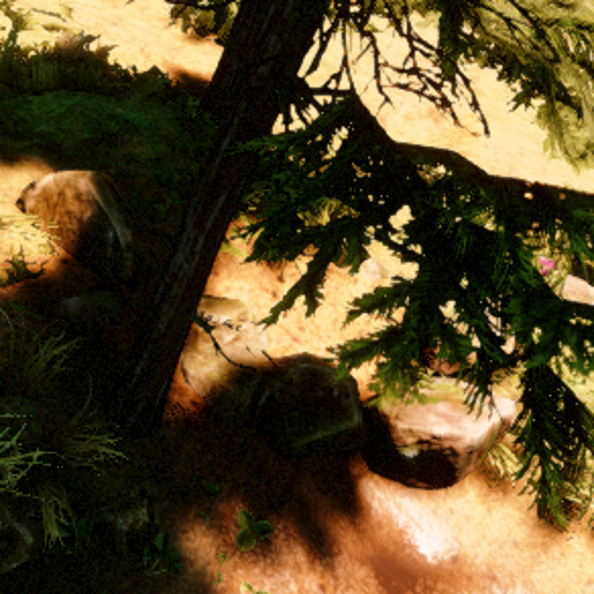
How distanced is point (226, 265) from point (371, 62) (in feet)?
10.4

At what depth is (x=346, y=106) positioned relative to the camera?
1281 mm

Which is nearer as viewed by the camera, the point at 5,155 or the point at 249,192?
the point at 5,155

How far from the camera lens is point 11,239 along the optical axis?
227 cm

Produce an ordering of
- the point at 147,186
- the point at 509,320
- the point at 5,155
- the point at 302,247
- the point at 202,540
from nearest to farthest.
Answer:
the point at 302,247 < the point at 509,320 < the point at 202,540 < the point at 5,155 < the point at 147,186

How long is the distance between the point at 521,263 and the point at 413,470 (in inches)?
70.0

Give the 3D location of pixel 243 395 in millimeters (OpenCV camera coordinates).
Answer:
(-188, 343, 2184)

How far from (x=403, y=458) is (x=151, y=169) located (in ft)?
5.40

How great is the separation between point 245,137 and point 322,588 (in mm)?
1414

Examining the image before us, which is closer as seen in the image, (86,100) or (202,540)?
(202,540)

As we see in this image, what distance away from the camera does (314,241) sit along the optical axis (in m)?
1.01

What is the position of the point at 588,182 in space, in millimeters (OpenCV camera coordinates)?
(1902, -690, 4897)

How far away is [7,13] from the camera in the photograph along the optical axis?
12.7 ft

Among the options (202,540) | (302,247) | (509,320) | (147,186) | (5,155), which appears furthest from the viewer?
(147,186)

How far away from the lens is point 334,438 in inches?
88.2

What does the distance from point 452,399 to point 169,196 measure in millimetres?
1431

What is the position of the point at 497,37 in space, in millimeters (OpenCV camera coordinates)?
(394, -505, 1541)

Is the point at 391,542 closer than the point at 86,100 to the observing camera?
Yes

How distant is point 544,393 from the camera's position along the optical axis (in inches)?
42.9

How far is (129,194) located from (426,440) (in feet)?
5.10

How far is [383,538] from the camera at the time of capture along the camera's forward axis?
2.31 metres

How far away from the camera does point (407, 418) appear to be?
7.98 feet

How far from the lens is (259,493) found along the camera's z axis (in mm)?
2079
